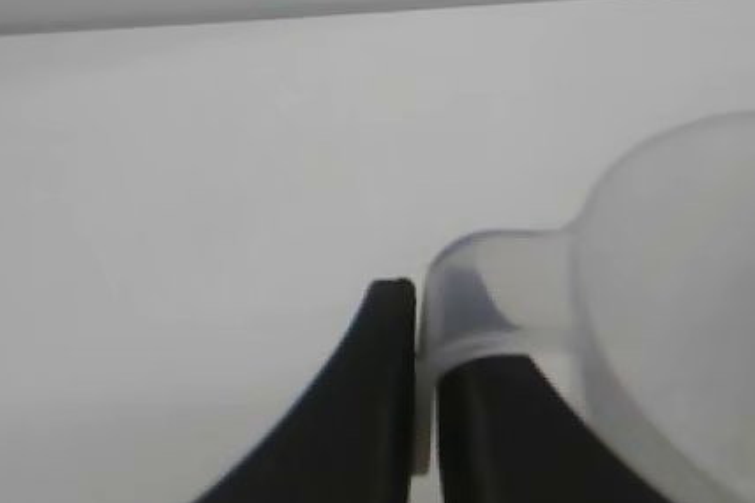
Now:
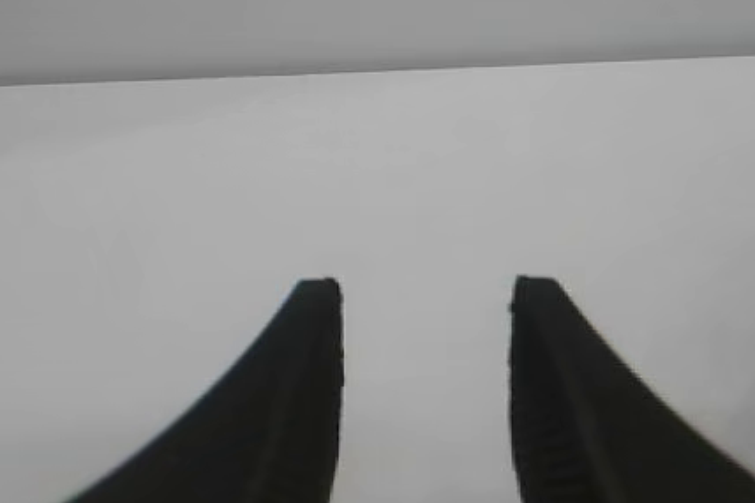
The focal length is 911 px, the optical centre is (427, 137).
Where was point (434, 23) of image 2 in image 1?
out of view
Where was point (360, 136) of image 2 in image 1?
[262, 91]
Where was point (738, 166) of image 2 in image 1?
[666, 111]
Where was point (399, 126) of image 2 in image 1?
[305, 79]
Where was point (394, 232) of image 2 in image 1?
[285, 189]
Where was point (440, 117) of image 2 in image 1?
[350, 69]
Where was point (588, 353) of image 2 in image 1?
on the gripper
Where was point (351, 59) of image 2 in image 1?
[264, 13]
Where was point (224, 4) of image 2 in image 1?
out of view
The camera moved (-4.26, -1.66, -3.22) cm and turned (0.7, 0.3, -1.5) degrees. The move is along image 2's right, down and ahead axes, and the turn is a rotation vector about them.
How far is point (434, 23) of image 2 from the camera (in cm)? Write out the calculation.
In image 1: out of view, so can't triangulate
Estimated depth ≈ 49.0 cm
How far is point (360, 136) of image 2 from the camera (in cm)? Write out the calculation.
In image 1: (262, 91)
Lens distortion: small
Without the rotation = (262, 91) rotated by (-0.7, -0.3, 1.5) degrees = (258, 98)
Shift in x = 258 − 360 = -102 px
Pixels from centre = 258 − 427 = -169 px
Depth = (focal length × move right − pixels from centre × move ahead) ÷ shift = (911 × (-4.26) − (-169) × (-3.22)) ÷ (-102) = (-3880.86 − 544.18) ÷ (-102) = -4425.04 ÷ (-102) = 43.4 cm
